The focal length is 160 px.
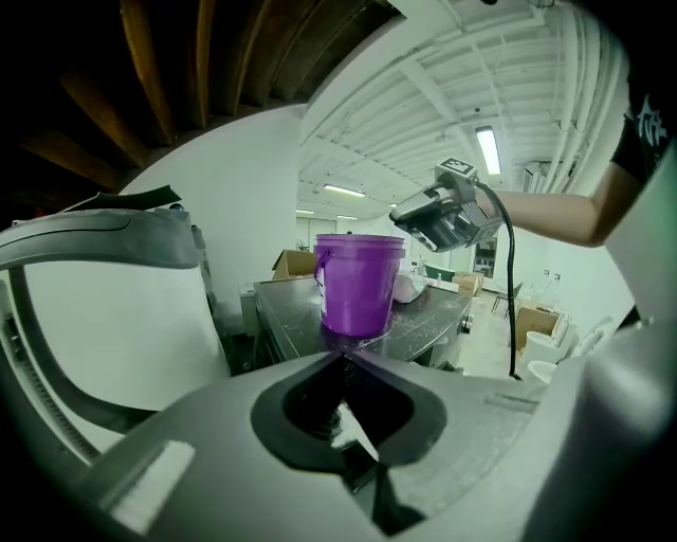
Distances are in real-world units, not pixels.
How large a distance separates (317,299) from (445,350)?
1.088ft

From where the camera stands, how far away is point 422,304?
40.2 centimetres

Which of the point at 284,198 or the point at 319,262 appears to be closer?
the point at 319,262

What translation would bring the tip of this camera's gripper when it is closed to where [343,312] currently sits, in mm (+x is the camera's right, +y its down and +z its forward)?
(-3, 13, 144)

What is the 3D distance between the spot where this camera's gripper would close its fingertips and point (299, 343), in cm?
14.9

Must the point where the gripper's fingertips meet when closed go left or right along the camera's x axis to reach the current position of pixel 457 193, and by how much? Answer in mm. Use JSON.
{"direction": "right", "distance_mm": 179}

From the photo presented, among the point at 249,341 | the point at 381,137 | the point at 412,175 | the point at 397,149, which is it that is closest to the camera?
the point at 249,341

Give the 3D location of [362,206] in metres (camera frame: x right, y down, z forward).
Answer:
(0.685, -2.009, 4.678)

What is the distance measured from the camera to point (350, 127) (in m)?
1.731

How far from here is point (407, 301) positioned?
15.89 inches

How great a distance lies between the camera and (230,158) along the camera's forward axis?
1.020 metres

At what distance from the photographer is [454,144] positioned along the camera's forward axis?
5.412ft

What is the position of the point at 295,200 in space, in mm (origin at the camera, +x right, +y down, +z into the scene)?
(-457, -740, 1535)

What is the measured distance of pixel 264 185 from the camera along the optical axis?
1294mm

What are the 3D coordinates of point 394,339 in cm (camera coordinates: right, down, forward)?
(9.1, 11.3, 24.9)

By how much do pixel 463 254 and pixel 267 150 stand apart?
231.50 inches

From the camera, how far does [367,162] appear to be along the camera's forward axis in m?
2.636

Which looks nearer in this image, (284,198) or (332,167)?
(284,198)

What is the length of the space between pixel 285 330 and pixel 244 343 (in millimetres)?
1405

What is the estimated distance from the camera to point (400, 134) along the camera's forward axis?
1.759 m

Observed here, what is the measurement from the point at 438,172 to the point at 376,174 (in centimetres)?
350.9

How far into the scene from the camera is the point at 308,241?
512.3 cm

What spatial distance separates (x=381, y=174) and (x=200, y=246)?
349.7 cm

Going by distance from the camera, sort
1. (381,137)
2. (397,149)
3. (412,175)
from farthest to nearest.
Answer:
(412,175)
(397,149)
(381,137)

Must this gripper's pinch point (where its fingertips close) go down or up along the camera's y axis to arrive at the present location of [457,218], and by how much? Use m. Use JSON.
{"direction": "up", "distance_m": 0.140}

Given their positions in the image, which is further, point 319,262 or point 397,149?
point 397,149

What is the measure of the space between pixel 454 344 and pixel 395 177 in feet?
12.368
